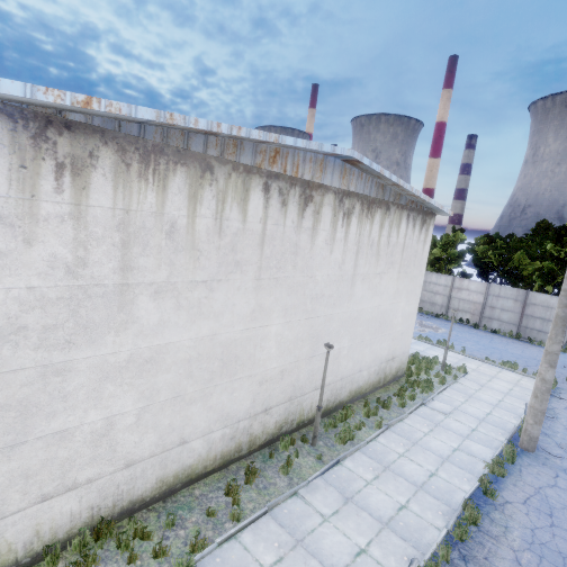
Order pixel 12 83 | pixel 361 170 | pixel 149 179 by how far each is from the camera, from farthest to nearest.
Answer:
pixel 361 170, pixel 149 179, pixel 12 83

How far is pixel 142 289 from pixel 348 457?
8154 millimetres

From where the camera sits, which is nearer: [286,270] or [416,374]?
[286,270]

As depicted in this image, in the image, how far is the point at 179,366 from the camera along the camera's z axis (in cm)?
809

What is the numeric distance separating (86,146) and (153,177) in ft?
4.05

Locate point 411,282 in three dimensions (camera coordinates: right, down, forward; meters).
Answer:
(5.68, -0.05, 16.22)

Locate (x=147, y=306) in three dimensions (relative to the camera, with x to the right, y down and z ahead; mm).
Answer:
(-2740, 454, 7210)

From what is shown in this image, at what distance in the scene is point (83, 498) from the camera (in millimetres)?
7124

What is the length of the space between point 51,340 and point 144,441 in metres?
3.20

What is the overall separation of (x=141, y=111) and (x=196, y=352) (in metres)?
5.12

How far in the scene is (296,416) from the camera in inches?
469

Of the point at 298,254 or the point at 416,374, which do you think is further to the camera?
the point at 416,374

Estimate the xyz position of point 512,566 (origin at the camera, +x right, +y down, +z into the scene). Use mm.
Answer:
(5048, 6234, 8234)

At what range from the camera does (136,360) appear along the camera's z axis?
729 cm

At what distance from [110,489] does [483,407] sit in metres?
14.8

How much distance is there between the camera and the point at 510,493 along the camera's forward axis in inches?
418

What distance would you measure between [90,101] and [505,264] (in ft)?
116

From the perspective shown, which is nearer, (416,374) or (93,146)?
(93,146)

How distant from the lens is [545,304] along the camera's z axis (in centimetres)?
2780

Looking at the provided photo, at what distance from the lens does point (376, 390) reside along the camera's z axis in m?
16.0

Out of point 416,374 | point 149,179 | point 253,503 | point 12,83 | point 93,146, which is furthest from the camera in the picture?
point 416,374

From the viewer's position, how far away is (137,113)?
18.6 feet

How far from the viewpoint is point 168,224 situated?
7132 mm
